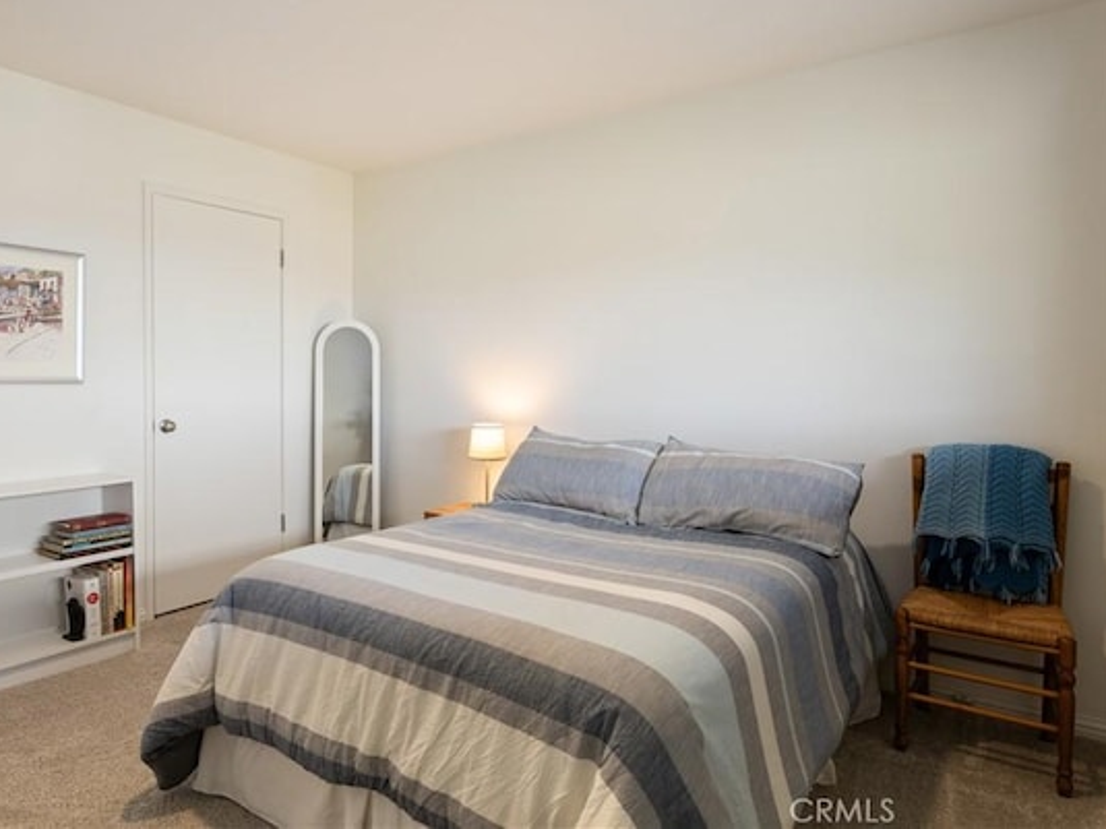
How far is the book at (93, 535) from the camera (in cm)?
308.8
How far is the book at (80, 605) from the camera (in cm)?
307.0
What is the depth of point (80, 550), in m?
3.061
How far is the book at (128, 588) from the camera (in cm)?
318.8
